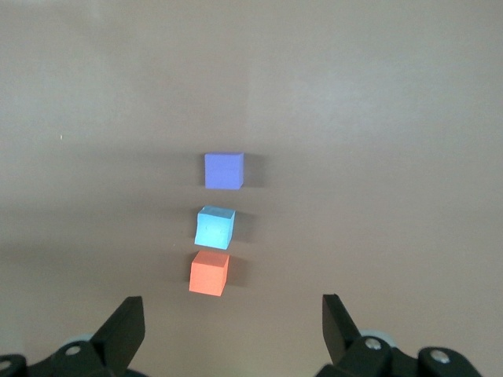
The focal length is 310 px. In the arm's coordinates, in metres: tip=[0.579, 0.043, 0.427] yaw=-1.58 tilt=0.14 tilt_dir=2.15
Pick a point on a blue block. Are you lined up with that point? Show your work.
Blue block: pixel (215, 220)
Where the gripper would land: (271, 178)
Error right in the image ≈ -0.098 m
Error up in the image ≈ -0.069 m
Image right, in the arm's axes = (cos(yaw), sin(yaw)) = (cos(-1.58), sin(-1.58)) = (-0.009, -1.000)
Image up, in the arm's axes = (-sin(yaw), cos(yaw)) = (1.000, -0.009)
Move = error right × image right + error up × image up = -0.098 × (-0.009, -1.000) + (-0.069) × (1.000, -0.009) = (-0.068, 0.099) m
New position = tip + move = (0.579, 0.043) + (-0.068, 0.099) = (0.511, 0.142) m
Distance to move = √((-0.068)² + 0.099²) = 0.120 m
Lined up (within 0.02 m)? 0.120 ≥ 0.02, so no
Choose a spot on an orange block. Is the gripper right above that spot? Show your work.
Orange block: pixel (208, 269)
Where the gripper would land: (271, 178)
Error right in the image ≈ -0.115 m
Error up in the image ≈ -0.163 m
Image right, in the arm's axes = (cos(yaw), sin(yaw)) = (cos(-1.58), sin(-1.58)) = (-0.009, -1.000)
Image up, in the arm's axes = (-sin(yaw), cos(yaw)) = (1.000, -0.009)
Move = error right × image right + error up × image up = -0.115 × (-0.009, -1.000) + (-0.163) × (1.000, -0.009) = (-0.162, 0.116) m
New position = tip + move = (0.579, 0.043) + (-0.162, 0.116) = (0.417, 0.159) m
Distance to move = √((-0.162)² + 0.116²) = 0.199 m
Lined up (within 0.02 m)? 0.199 ≥ 0.02, so no
